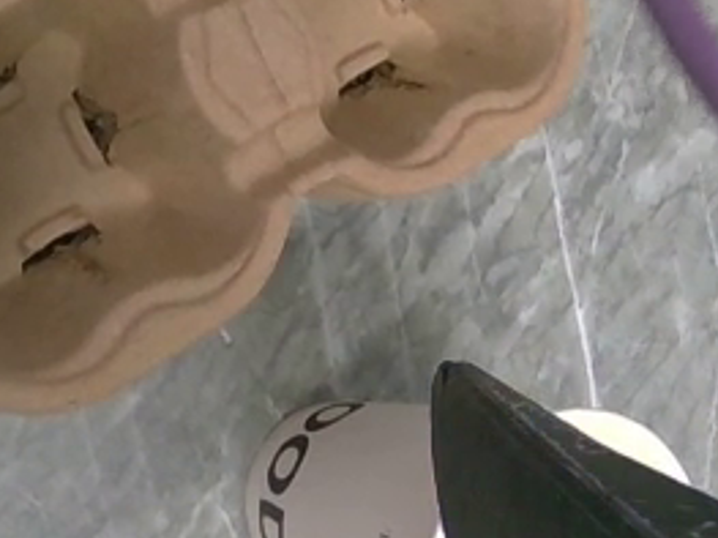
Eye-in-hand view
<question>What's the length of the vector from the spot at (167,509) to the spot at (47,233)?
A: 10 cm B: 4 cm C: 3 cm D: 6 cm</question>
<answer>A</answer>
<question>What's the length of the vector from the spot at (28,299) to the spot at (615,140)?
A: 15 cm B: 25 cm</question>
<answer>B</answer>
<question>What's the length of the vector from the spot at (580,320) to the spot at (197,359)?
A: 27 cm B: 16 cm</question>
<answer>B</answer>
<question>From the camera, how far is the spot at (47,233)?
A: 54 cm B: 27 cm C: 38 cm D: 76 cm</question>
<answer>B</answer>
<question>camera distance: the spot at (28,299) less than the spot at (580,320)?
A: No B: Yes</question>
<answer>B</answer>
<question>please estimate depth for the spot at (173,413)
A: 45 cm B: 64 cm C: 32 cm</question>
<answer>C</answer>
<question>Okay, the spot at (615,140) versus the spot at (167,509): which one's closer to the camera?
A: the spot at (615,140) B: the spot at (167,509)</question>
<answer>B</answer>
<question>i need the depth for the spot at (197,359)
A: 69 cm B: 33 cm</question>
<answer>B</answer>
